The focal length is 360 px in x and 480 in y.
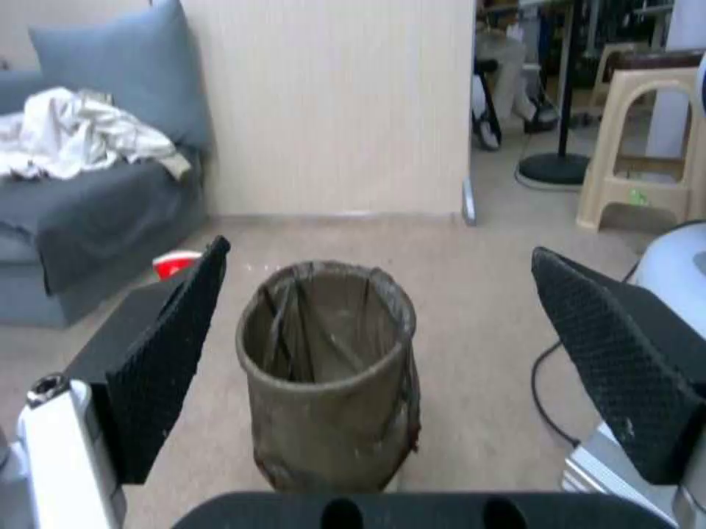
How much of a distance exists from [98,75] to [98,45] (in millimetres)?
80

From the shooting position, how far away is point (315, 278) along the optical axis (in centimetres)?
61.1

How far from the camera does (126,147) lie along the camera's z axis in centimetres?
129.7

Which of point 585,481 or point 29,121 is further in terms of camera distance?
point 29,121

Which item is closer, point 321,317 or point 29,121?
point 321,317

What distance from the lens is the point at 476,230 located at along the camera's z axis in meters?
1.378

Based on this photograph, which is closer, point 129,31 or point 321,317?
point 321,317

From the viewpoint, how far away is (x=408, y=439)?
1.598ft

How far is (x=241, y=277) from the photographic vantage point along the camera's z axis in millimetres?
1218

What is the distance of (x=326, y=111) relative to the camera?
1480mm

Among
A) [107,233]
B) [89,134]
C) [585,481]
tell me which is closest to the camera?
[585,481]

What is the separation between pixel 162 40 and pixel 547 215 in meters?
1.581

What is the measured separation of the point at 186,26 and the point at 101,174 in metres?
0.551

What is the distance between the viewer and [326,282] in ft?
2.002

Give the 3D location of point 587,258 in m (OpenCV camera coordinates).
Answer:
(0.752, -0.012, 1.155)

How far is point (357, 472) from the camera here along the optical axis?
1.439 feet

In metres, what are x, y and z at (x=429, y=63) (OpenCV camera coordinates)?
(0.283, -0.577, 1.375)

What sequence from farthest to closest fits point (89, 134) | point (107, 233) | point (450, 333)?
point (89, 134) > point (107, 233) > point (450, 333)

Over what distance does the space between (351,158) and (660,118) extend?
1294mm

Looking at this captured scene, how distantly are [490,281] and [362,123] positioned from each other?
718 mm

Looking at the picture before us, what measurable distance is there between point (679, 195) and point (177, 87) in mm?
1796

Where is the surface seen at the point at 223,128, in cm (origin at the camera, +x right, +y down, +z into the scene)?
(-57.5, -44.4, 156.2)

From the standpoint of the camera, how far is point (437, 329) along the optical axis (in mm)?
924
